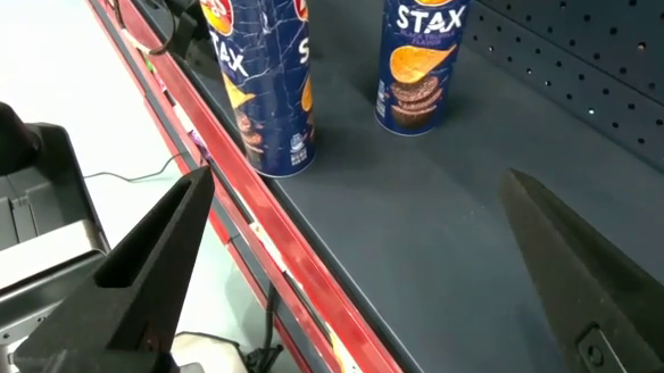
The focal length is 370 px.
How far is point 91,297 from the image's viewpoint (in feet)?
0.244

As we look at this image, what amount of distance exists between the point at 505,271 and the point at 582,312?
20.5 centimetres

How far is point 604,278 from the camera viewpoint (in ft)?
0.264

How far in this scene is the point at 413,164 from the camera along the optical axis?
33.0cm

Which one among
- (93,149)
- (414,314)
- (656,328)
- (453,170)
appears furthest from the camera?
(93,149)

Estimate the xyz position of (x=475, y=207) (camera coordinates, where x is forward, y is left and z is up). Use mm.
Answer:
(305, -117, -17)

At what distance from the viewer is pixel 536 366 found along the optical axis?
0.779 ft

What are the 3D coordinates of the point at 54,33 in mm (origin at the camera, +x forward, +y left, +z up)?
(1800, 1356, 748)

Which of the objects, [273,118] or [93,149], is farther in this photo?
[93,149]

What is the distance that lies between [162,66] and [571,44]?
44.0 centimetres

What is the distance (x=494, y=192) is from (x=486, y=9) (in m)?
0.217

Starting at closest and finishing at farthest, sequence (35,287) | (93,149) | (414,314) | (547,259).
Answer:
(547,259), (414,314), (35,287), (93,149)

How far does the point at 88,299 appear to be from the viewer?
7.4cm

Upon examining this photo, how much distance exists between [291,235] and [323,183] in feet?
0.170

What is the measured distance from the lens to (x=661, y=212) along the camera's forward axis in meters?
0.304

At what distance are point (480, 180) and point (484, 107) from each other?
91 mm

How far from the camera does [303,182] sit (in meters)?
0.320

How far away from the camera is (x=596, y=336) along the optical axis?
0.262 feet

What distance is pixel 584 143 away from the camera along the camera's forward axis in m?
0.345

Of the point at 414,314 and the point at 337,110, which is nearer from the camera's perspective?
the point at 414,314

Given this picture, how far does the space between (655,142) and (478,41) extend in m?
0.196

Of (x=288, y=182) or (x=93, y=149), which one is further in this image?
(x=93, y=149)

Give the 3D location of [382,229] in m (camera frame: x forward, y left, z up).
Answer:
(0.293, -0.040, -0.034)
